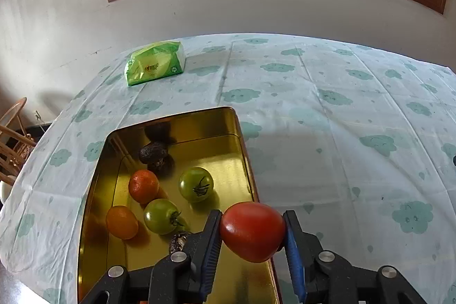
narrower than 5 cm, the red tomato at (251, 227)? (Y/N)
Y

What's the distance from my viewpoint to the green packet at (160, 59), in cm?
Somewhere near 39.0 cm.

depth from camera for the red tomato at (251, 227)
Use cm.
I'd say 9.8 cm.

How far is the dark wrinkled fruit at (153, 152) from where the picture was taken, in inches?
The dark wrinkled fruit at (153, 152) sits about 9.5 in away.

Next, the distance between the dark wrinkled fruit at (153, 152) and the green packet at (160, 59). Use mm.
I get 267 mm.

